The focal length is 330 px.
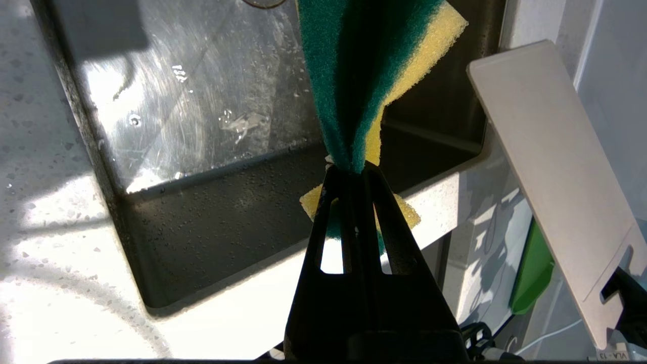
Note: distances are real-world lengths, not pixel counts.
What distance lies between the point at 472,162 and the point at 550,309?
3.201 ft

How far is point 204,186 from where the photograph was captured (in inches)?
17.30

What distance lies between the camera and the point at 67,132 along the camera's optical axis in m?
0.18

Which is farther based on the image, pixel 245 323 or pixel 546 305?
pixel 546 305

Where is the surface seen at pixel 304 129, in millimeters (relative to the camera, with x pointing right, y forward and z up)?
(-31, 538, 95)

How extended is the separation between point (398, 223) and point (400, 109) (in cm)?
55.2

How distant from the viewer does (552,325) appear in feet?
3.76

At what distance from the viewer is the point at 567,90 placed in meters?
0.45

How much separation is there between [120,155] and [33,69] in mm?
239

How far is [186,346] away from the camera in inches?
10.45

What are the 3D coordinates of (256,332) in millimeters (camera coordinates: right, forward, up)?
(-63, 309, -136)

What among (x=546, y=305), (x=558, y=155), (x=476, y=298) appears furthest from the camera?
(x=546, y=305)

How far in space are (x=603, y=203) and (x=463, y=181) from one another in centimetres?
18.3

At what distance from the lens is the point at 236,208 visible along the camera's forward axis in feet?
1.29

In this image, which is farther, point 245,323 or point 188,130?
point 188,130

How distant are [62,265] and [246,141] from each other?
0.31 meters

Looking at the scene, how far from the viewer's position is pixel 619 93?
0.52 metres

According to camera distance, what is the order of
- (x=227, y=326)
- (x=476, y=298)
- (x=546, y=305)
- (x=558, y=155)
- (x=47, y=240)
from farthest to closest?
(x=546, y=305) → (x=476, y=298) → (x=558, y=155) → (x=227, y=326) → (x=47, y=240)

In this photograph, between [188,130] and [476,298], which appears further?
[476,298]

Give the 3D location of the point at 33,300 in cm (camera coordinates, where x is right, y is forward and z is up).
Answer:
(-16.8, 18.9, -6.5)

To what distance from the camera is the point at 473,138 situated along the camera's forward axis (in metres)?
0.53

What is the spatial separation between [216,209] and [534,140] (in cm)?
38.0

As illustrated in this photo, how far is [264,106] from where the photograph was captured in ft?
1.58
